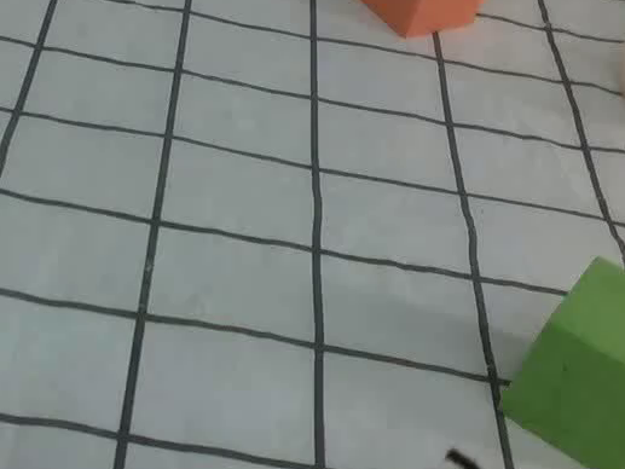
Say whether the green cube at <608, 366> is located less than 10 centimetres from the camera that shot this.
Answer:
No.
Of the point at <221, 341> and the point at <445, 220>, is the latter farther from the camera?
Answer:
Yes.
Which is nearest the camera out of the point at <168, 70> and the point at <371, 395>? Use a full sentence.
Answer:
Checking the point at <168, 70> against the point at <371, 395>, the one with less depth is the point at <371, 395>.
